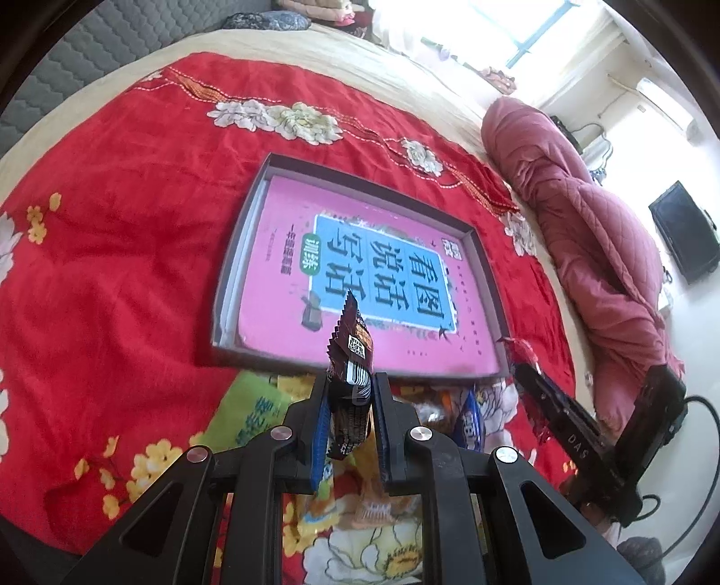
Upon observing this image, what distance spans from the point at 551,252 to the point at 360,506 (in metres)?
0.76

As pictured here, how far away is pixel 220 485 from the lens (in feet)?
0.20

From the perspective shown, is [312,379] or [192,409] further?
[312,379]

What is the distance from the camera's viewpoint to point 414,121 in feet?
1.72

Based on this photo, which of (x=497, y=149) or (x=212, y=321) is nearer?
(x=212, y=321)

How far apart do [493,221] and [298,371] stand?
0.47m

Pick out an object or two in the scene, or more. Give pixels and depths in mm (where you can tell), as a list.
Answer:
- dark brown chocolate bar wrapper [350,387]: 100 mm
- small blue packet [470,423]: 200 mm
- shallow grey cardboard tray [234,266]: 206 mm
- pink book [288,270]: 239 mm
- red flowered bedspread [113,234]
- light green packet [252,414]: 161 mm

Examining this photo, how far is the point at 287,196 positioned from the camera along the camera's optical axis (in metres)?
0.28

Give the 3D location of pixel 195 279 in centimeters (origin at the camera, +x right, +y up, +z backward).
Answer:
(-12.8, 2.3, -19.8)

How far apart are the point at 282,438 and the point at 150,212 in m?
0.24

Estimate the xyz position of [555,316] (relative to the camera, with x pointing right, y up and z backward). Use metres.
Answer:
(0.395, -0.016, -0.441)

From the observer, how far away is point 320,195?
0.30 metres

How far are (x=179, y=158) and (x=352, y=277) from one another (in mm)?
235

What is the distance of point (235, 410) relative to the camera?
0.528 ft

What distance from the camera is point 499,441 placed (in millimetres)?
249

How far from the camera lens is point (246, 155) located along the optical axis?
11.12 inches

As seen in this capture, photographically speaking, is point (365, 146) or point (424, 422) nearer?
point (424, 422)

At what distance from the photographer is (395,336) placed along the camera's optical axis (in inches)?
10.08
